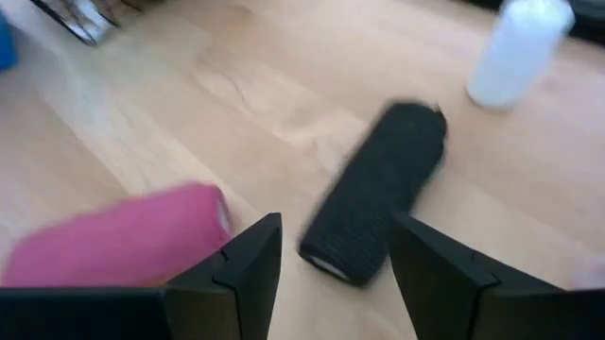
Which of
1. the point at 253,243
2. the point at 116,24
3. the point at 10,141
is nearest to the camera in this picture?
the point at 253,243

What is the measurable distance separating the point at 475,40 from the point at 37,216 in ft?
1.104

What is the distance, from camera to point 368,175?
151 mm

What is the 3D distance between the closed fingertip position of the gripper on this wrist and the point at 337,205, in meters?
0.038

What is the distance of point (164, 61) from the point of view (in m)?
0.266

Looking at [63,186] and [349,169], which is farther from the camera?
[63,186]

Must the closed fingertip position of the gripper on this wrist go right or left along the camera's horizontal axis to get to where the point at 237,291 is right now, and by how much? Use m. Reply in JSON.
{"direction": "left", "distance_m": 0.024}

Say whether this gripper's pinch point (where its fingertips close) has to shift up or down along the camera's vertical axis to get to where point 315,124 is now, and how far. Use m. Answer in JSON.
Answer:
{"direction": "up", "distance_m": 0.052}

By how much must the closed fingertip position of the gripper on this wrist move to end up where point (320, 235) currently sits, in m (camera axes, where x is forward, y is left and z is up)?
(0.030, 0.003, -0.010)

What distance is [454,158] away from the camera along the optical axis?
0.614 feet

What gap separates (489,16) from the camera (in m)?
0.251

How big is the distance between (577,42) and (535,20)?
108mm

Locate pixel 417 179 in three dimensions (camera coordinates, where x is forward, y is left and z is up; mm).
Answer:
(148, -54, -4)

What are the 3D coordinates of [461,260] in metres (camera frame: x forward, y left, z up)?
(0.069, -0.036, -0.020)

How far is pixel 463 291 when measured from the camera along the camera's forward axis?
0.063 metres

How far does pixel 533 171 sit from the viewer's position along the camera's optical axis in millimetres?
177

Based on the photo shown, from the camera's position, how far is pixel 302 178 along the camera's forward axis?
0.629ft

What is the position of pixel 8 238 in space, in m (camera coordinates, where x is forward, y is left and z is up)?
(0.190, 0.185, -0.041)

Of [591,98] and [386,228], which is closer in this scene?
[386,228]

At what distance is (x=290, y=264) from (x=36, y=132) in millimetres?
229

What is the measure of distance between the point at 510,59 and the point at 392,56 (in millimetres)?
88

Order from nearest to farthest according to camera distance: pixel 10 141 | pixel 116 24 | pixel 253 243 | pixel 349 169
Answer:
1. pixel 253 243
2. pixel 349 169
3. pixel 10 141
4. pixel 116 24

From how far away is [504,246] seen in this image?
157mm

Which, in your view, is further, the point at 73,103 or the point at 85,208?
the point at 73,103

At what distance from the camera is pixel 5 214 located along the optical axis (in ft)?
0.654

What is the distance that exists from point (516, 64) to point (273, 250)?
17.5 cm

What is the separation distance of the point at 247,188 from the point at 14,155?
0.184 metres
